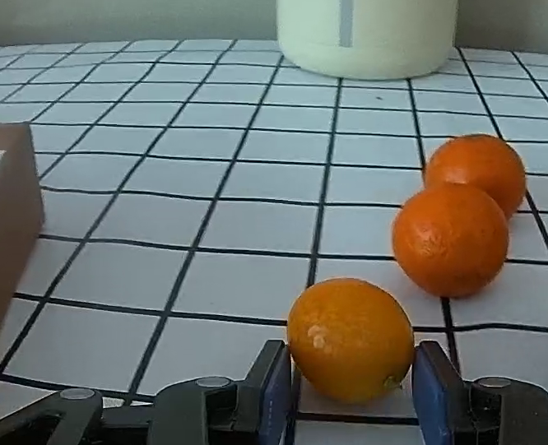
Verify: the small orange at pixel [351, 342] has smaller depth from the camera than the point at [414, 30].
Yes
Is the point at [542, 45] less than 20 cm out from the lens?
No
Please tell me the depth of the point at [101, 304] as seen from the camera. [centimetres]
21.2 cm
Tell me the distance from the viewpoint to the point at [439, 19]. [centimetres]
40.6 cm
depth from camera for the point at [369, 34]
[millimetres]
392 mm
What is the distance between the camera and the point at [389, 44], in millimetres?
396 mm
